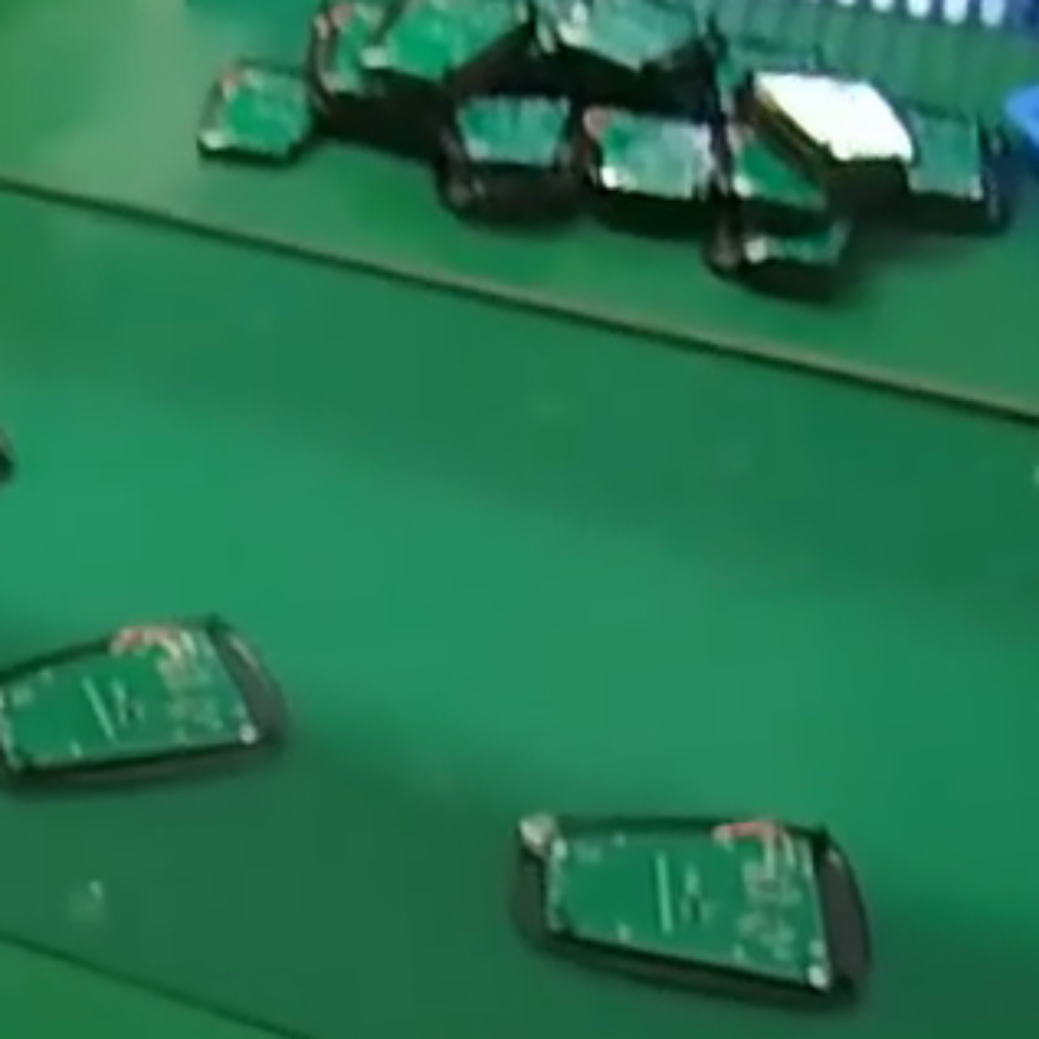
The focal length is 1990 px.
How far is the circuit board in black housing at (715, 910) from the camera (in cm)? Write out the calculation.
Edge pixels: (516, 871), (868, 923)
Real span ≈ 10.1 cm
Span in pixels = √((868 - 516)² + (923 - 871)²) = 356 px
Distance = focal length × real span / span in pixels = 1990 × 10.1 / 356 = 56.5 cm
